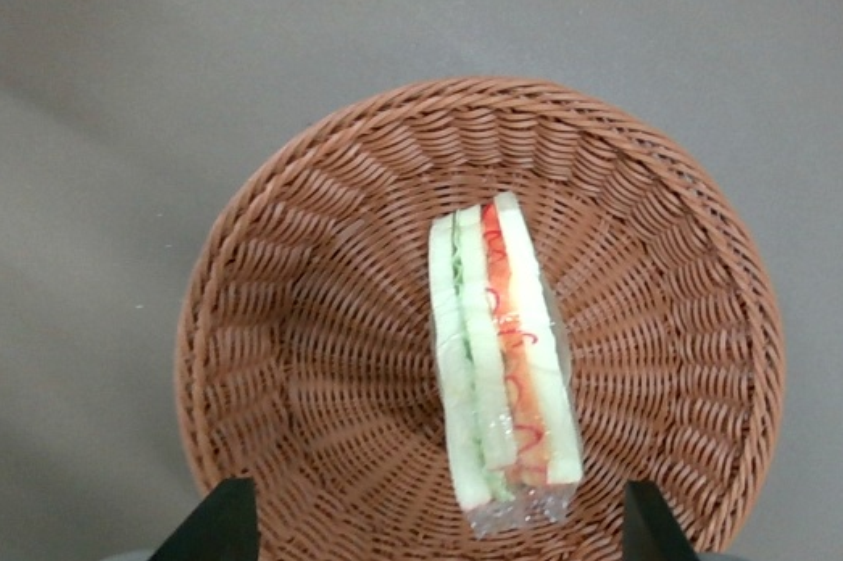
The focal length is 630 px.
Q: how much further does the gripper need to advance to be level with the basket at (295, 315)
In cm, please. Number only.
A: 17.9
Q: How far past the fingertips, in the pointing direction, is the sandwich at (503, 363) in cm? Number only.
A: 8.7
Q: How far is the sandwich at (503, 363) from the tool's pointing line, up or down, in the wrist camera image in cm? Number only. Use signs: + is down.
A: -0.9
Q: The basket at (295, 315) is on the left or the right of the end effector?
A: left
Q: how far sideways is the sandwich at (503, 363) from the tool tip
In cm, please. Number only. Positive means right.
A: +1.8
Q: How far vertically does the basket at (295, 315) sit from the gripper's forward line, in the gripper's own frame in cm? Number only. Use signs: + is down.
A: -1.0
